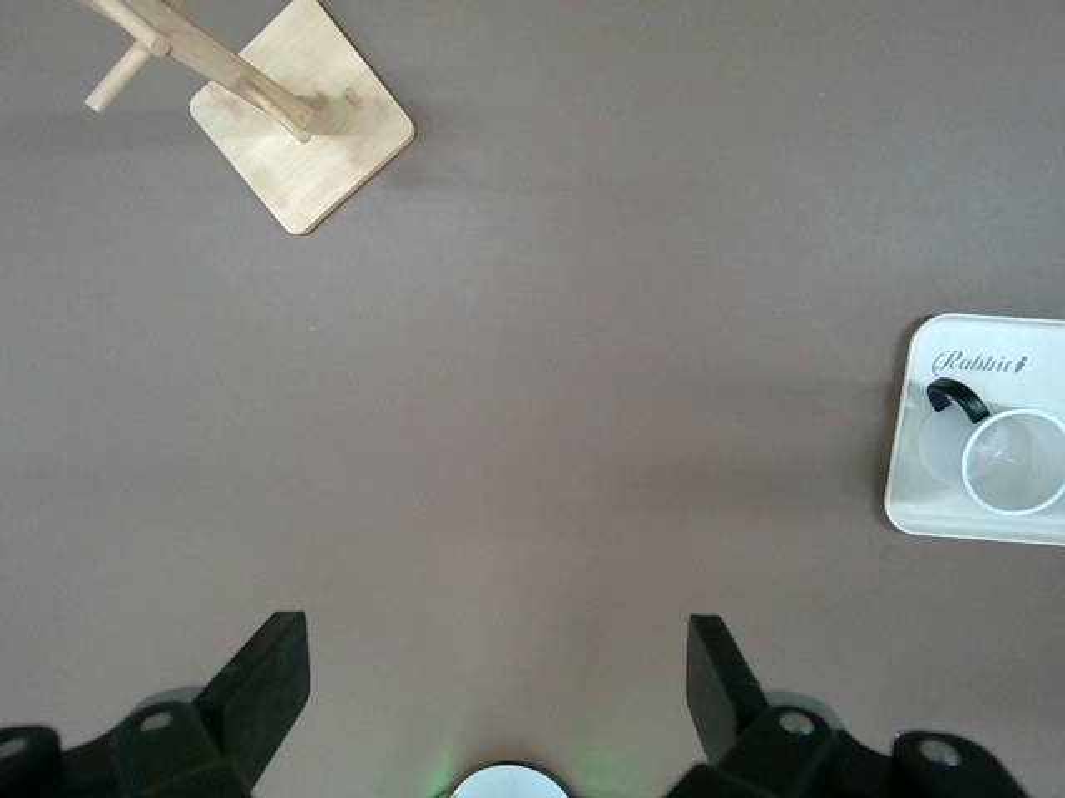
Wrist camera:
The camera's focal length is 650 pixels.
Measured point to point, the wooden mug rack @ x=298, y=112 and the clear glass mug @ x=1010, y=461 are 75.1 centimetres apart.
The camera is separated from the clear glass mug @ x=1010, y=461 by 62.7 centimetres.
